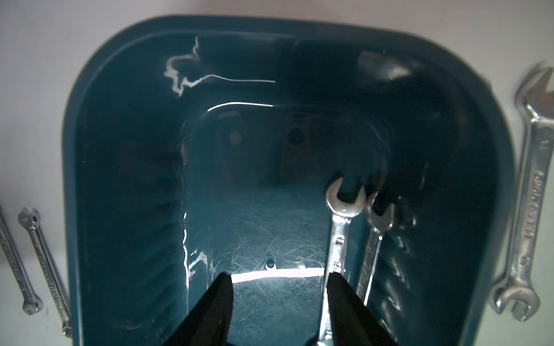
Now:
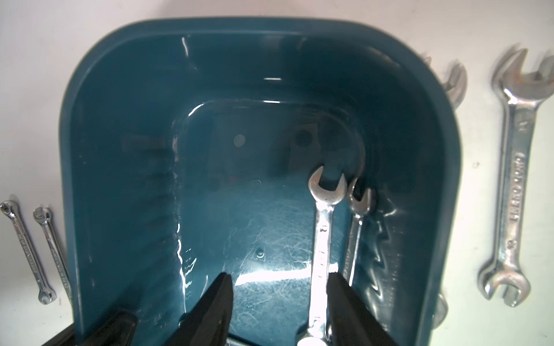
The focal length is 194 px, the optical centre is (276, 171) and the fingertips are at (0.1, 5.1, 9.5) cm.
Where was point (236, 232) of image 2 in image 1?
[246, 242]
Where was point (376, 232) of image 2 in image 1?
[396, 247]
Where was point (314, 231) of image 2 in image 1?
[329, 243]
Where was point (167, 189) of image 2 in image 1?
[174, 195]
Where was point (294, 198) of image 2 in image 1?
[309, 209]
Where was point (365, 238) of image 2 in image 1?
[384, 253]
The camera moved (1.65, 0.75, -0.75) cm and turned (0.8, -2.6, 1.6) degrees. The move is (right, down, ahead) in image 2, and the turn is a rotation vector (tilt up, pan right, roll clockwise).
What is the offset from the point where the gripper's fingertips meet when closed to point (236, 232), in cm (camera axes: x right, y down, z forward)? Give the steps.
Match in image 1: (246, 242)
Lens distortion: small
Corrected for the turn = (246, 242) rotated by (-0.8, 2.6, -1.6) degrees = (257, 245)
Disparity in x = 257 - 236 = 21 px
Pixels from centre = 257 - 276 = -19 px
Depth = (focal length * move right - pixels from centre * move ahead) / disparity = (194 * 1.65 - (-19) * (-0.75)) / 21 = (320.1 - 14.25) / 21 = 305.85 / 21 = 14.6 cm
Right of the camera ~ -3.0 cm
Down from the camera ~ 4.3 cm
Offset = (right, down, depth) - fingertips = (-3.0, 4.3, 14.6) - (0.1, 5.1, 9.5) = (-3.1, -0.8, 5.1) cm
Between the fingers? no
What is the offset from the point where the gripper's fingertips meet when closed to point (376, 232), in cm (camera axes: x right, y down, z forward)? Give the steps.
Match in image 1: (396, 247)
Lens distortion: small
Corrected for the turn = (396, 247) rotated by (-0.8, 2.6, -1.6) degrees = (411, 249)
Disparity in x = 411 - 376 = 35 px
Pixels from centre = 411 - 276 = 135 px
Depth = (focal length * move right - pixels from centre * move ahead) / disparity = (194 * 1.65 - 135 * (-0.75)) / 35 = (320.1 - (-101.25)) / 35 = 421.35 / 35 = 12.0 cm
Right of the camera ~ 6.2 cm
Down from the camera ~ 3.5 cm
Offset = (right, down, depth) - fingertips = (6.2, 3.5, 12.0) - (0.1, 5.1, 9.5) = (6.1, -1.6, 2.5) cm
Between the fingers? no
